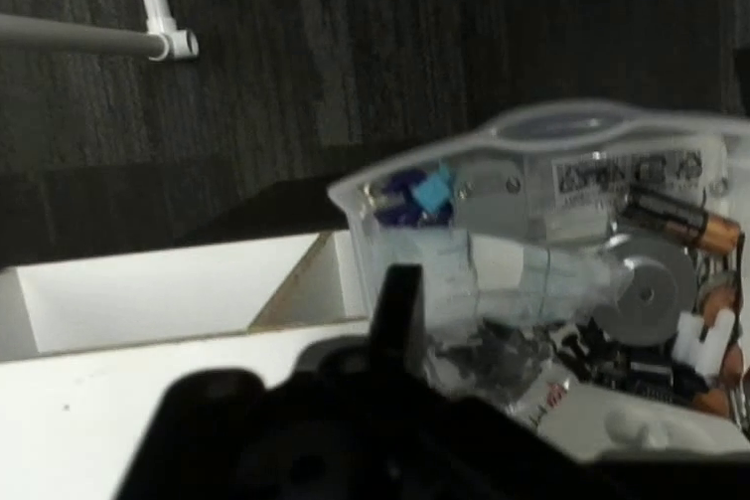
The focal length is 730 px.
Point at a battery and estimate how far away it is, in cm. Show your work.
Pixel: (696, 229)
Edges: (623, 201), (738, 242)
Span in the image = √((738 − 623)² + (242 − 201)²) = 122 px
Physical span ≈ 4.9 cm
Depth = focal length × physical span / span in the image = 730 × 4.9 / 122 = 29.3 cm
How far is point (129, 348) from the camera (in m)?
0.41
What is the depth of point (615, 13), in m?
1.17
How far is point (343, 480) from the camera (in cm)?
11.6
